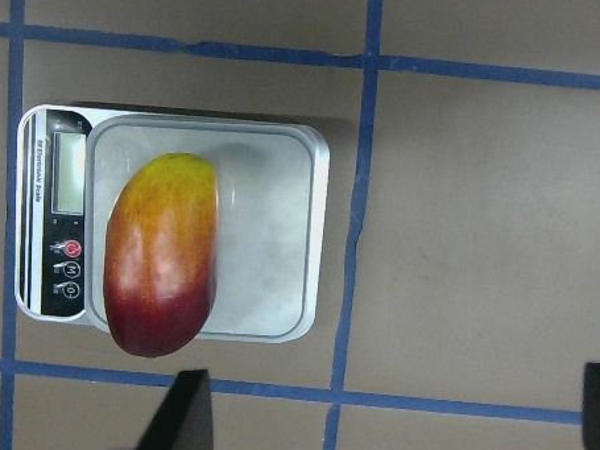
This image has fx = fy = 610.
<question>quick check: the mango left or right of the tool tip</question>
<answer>Left.</answer>
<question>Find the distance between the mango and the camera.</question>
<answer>Approximately 33.2 cm.</answer>
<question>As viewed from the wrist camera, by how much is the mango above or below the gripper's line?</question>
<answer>0.3 cm up in the tool frame.</answer>
